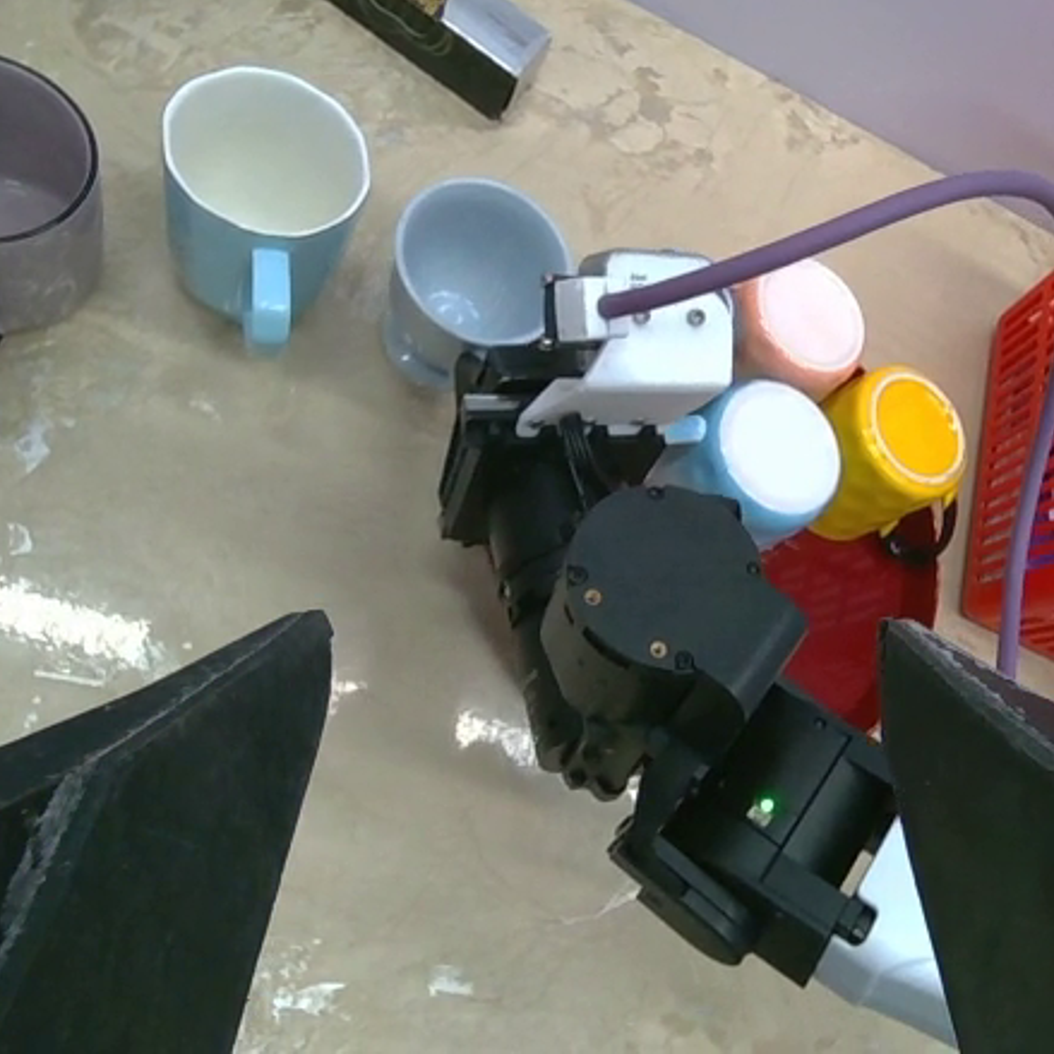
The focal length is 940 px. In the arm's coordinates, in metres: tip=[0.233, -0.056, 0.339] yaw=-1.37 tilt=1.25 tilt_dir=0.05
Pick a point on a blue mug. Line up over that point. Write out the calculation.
Blue mug: pixel (767, 452)
Where the gripper would land: (332, 779)
Gap right in the image ≈ 0.182 m
Gap up in the image ≈ 0.158 m
Image right, in the arm's axes = (cos(yaw), sin(yaw)) = (cos(-1.37), sin(-1.37)) = (0.199, -0.980)
Image up, in the arm's axes = (-sin(yaw), cos(yaw)) = (0.980, 0.199)
Move = gap right × image right + gap up × image up = 0.182 × (0.199, -0.980) + 0.158 × (0.980, 0.199) = (0.191, -0.147) m
Goal = tip + move = (0.233, -0.056) + (0.191, -0.147) = (0.424, -0.203) m
Distance to move = √(0.191² + (-0.147)²) = 0.241 m
Already lined up (within 0.02 m)? 0.241 ≥ 0.02, so no
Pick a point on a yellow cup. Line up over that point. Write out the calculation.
Yellow cup: pixel (894, 423)
Where the gripper would land: (332, 779)
Gap right in the image ≈ 0.271 m
Gap up in the image ≈ 0.193 m
Image right, in the arm's axes = (cos(yaw), sin(yaw)) = (cos(-1.37), sin(-1.37)) = (0.199, -0.980)
Image up, in the arm's axes = (-sin(yaw), cos(yaw)) = (0.980, 0.199)
Move = gap right × image right + gap up × image up = 0.271 × (0.199, -0.980) + 0.193 × (0.980, 0.199) = (0.243, -0.227) m
Goal = tip + move = (0.233, -0.056) + (0.243, -0.227) = (0.476, -0.283) m
Distance to move = √(0.243² + (-0.227)²) = 0.333 m
Already lined up (within 0.02 m)? 0.333 ≥ 0.02, so no
